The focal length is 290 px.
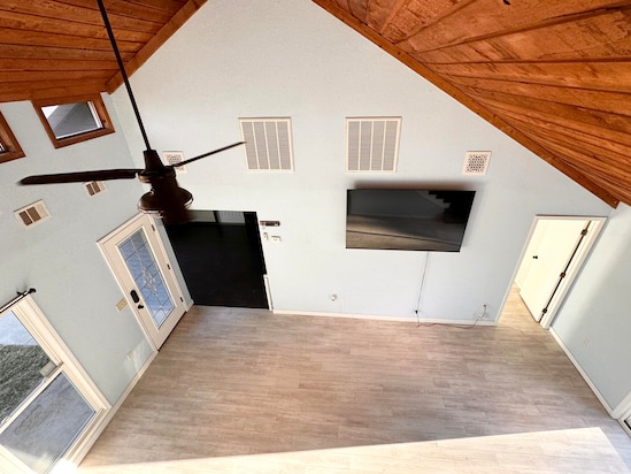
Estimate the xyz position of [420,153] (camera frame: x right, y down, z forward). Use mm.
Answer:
(1225, -956, 3402)

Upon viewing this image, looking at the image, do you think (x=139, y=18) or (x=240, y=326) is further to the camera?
(x=240, y=326)

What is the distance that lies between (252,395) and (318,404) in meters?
0.86

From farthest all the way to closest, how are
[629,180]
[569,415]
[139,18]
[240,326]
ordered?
[240,326]
[569,415]
[139,18]
[629,180]

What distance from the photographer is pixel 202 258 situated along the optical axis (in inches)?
210

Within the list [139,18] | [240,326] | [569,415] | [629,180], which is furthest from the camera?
[240,326]

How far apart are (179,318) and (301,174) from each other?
3179mm

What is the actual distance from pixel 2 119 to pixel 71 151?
0.58 m

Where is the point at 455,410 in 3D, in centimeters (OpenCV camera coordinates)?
(170, 209, 337)

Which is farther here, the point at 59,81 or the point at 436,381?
the point at 436,381

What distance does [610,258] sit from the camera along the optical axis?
3.42 m

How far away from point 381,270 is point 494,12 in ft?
11.5

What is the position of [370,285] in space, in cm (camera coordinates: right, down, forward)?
(85, 76, 441)

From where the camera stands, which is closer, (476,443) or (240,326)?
(476,443)

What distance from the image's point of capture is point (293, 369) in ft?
13.0

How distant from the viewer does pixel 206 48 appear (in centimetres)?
317

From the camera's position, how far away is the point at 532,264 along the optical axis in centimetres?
475

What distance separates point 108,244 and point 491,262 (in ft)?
16.0

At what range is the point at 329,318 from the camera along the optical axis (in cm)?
476

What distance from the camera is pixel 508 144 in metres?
3.23

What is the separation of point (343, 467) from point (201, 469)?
147 cm

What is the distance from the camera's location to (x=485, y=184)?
3.48 meters

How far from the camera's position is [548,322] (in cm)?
428
